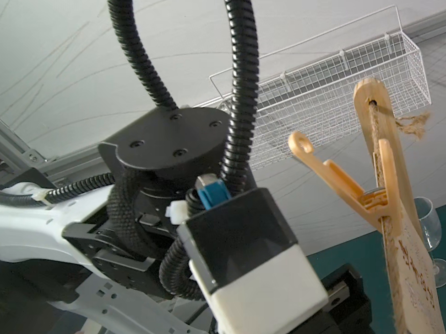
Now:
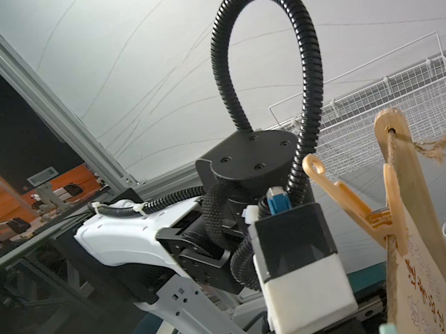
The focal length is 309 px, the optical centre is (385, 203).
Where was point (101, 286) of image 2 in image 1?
[0, 284]
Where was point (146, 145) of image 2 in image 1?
[54, 114]
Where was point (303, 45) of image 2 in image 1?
moved
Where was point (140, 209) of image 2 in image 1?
[43, 198]
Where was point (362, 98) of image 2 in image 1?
[317, 72]
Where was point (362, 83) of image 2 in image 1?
[316, 56]
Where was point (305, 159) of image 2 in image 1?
moved
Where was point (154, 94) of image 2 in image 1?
[61, 54]
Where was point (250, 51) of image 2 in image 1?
[184, 10]
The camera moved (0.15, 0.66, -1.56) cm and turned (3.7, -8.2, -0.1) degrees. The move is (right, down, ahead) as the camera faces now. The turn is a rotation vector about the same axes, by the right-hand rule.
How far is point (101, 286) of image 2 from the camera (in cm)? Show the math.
Same point in image 1: (0, 284)
Lens distortion: small, but non-square pixels can throw off triangulation
Estimated depth ≈ 39.6 cm
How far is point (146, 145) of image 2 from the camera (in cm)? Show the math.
Same point in image 1: (54, 114)
Lens distortion: small, but non-square pixels can throw off triangulation
Estimated depth ≈ 65.4 cm
